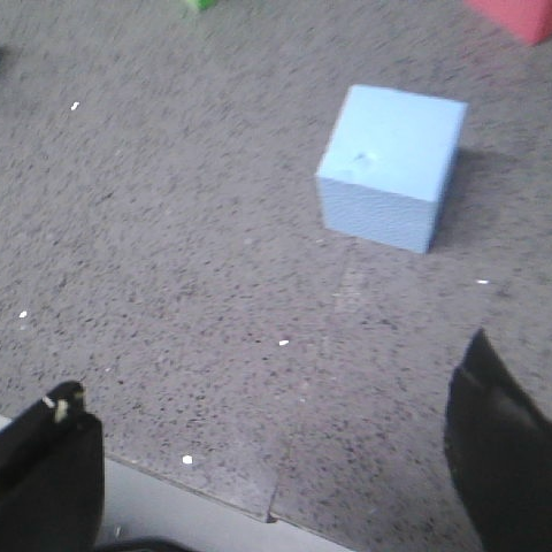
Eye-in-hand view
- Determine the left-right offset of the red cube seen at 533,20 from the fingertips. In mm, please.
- right by 167 mm
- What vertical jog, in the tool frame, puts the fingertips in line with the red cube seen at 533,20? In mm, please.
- up by 88 mm
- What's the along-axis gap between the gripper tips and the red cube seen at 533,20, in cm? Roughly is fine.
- about 29 cm
